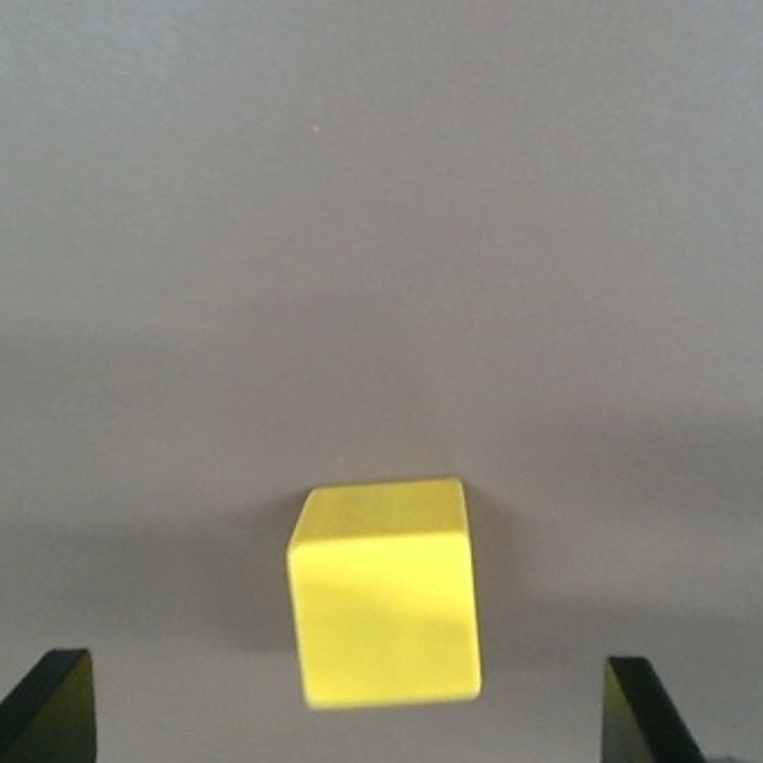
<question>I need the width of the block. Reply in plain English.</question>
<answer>Approximately 51mm.</answer>
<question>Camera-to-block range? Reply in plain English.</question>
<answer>The depth is 241mm.</answer>
